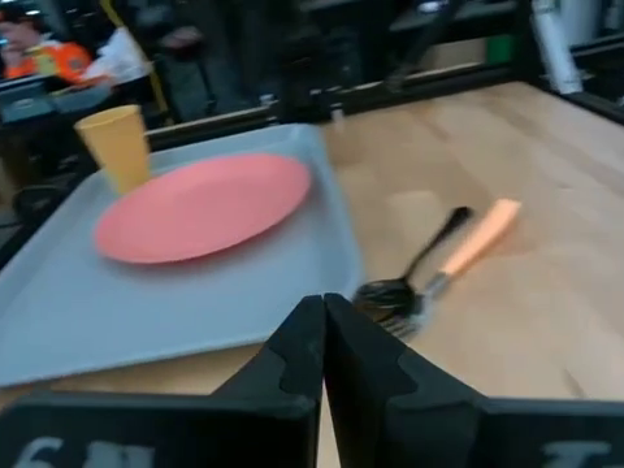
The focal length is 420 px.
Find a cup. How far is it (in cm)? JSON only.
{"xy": [111, 130], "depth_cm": 53.0}
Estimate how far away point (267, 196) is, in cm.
47.4
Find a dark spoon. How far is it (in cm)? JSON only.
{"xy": [388, 294], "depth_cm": 30.1}
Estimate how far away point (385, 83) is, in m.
0.693
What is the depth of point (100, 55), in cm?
213.5
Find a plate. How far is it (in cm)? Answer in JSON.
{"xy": [215, 202], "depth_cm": 49.7}
